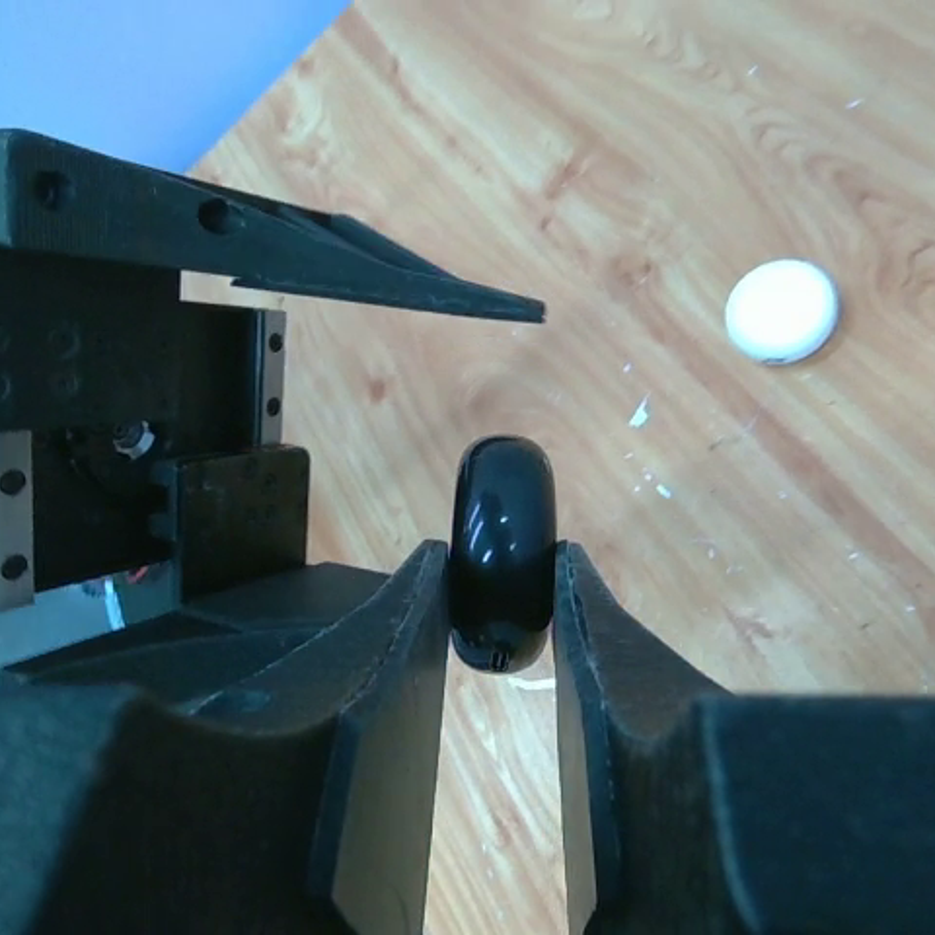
For a robot that picked up the black round case @ (505, 554), which way would it carry it to reach the white case @ (784, 312), left or right in the frame?

Right.

Toward the black round case @ (505, 554) in the image: is the white case @ (784, 312) moved up or down?

Down.

Is the 7.6 centimetres opening of the gripper wide enough for the white case @ (784, 312)? Return a boolean.

True

The black round case @ (505, 554) is the target. Does the white case @ (784, 312) need to go farther from the camera or closer to it to reach it? Answer with one word.

Closer.

